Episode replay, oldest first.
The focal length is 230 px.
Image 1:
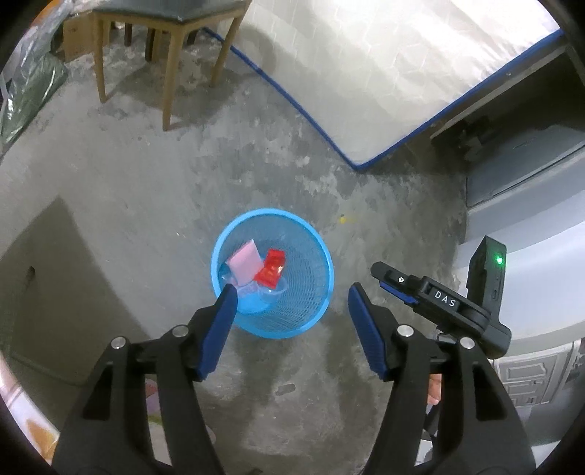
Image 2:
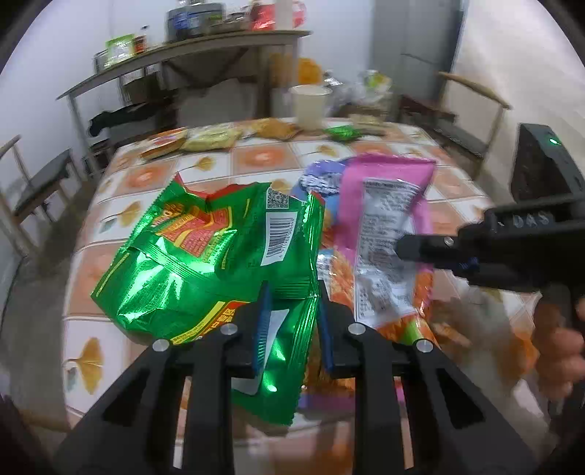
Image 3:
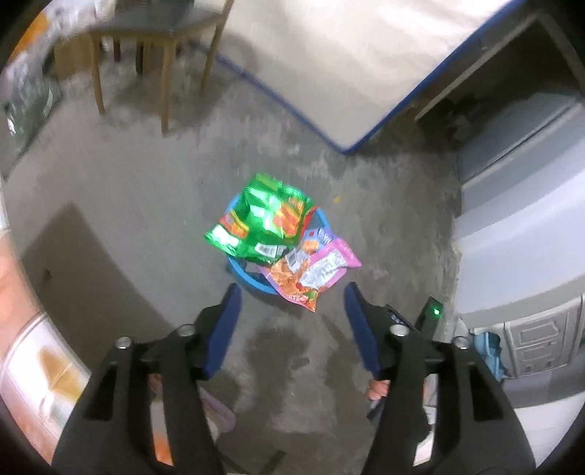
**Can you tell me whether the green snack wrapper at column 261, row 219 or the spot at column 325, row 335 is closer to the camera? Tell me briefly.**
Closer: the green snack wrapper at column 261, row 219

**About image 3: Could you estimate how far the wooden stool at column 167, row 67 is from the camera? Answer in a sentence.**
The wooden stool at column 167, row 67 sits about 42.5 cm away.

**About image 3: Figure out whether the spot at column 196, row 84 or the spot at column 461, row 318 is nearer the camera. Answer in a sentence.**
The spot at column 196, row 84 is closer.

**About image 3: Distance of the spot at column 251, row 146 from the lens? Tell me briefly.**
Depth: 81.1 cm.

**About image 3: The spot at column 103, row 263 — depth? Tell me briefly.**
45.3 cm.

